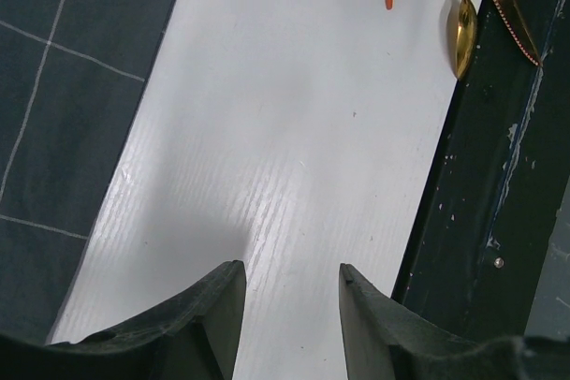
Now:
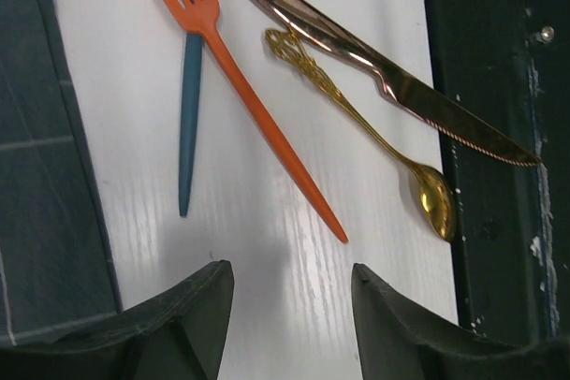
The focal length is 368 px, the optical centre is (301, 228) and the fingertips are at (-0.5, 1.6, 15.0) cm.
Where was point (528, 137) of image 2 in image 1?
[540, 43]
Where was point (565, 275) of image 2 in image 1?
[523, 166]
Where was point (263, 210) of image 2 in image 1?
out of view
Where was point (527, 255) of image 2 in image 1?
[503, 134]
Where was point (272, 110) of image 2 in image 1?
out of view
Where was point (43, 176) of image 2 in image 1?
out of view
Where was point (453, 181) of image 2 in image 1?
[478, 37]
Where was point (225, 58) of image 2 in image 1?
out of view
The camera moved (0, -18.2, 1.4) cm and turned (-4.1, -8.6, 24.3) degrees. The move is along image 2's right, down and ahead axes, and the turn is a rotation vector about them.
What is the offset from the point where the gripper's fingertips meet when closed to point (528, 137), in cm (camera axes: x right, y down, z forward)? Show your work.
Same point in image 1: (540, 43)
Lens distortion: small
Without the rotation = (540, 43) rotated by (4.1, 8.6, -24.3) degrees = (517, -121)
Disparity in y = -121 − 137 = -258 px
Pixels from centre = -121 − 228 = -349 px
Depth = (focal length × move down − pixels from centre × move ahead) ÷ disparity = (368 × (-18.2) − (-349) × 1.4) ÷ (-258) = (-6697.6 − (-488.6)) ÷ (-258) = -6209 ÷ (-258) = 24.1 cm
Right of the camera ≈ 15.1 cm
Down from the camera ≈ -6.1 cm
From the fingertips = (right, down, depth) − fingertips = (15.1, -6.1, 24.1) − (-0.5, 1.6, 15.0) = (15.6, -7.7, 9.1) cm
Between the fingers? no
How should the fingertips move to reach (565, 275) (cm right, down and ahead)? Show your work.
Same point in image 1: (523, 166)
Lens distortion: small
Without the rotation = (523, 166) rotated by (4.1, 8.6, -24.3) degrees = (552, 21)
Disparity in y = 21 − 275 = -254 px
Pixels from centre = 21 − 228 = -207 px
Depth = (focal length × move down − pixels from centre × move ahead) ÷ disparity = (368 × (-18.2) − (-207) × 1.4) ÷ (-254) = (-6697.6 − (-289.8)) ÷ (-254) = -6407.8 ÷ (-254) = 25.2 cm
Right of the camera ≈ 18.4 cm
Down from the camera ≈ 3.3 cm
From the fingertips = (right, down, depth) − fingertips = (18.4, 3.3, 25.2) − (-0.5, 1.6, 15.0) = (18.9, 1.7, 10.2) cm
Between the fingers? no
